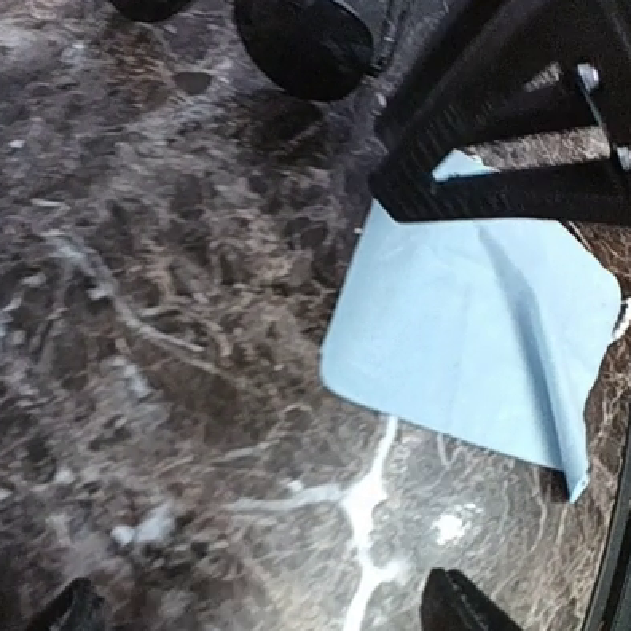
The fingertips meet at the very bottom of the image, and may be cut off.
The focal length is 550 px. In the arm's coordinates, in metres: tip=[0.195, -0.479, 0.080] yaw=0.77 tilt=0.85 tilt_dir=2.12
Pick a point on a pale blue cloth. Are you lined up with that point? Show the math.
Pale blue cloth: pixel (469, 332)
Spot straight below the gripper: (216, 580)
Gap right in the picture ≈ 0.096 m
Gap up in the picture ≈ 0.086 m
Picture right, in the arm's axes = (cos(yaw), sin(yaw)) = (cos(0.77), sin(0.77)) = (0.718, 0.696)
Picture up, in the arm's axes = (-sin(yaw), cos(yaw)) = (-0.696, 0.718)
Move = gap right × picture right + gap up × picture up = 0.096 × (0.718, 0.696) + 0.086 × (-0.696, 0.718) = (0.009, 0.129) m
New position = tip + move = (0.195, -0.479) + (0.009, 0.129) = (0.204, -0.350) m
Length of the move = √(0.009² + 0.129²) = 0.129 m
Lined up (within 0.02 m)? 0.129 ≥ 0.02, so no
